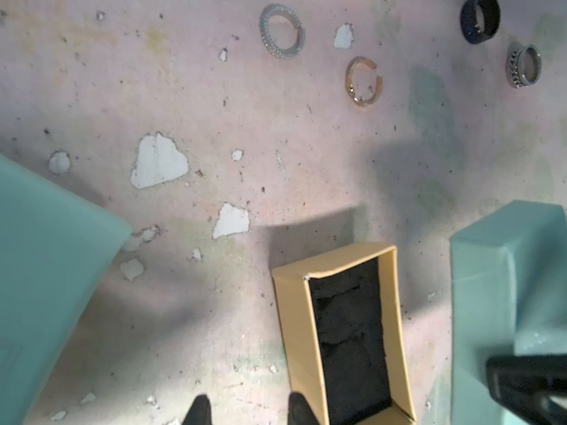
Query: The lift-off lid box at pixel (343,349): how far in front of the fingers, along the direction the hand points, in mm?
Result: About 36 millimetres.
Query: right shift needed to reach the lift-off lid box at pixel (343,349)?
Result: Yes.
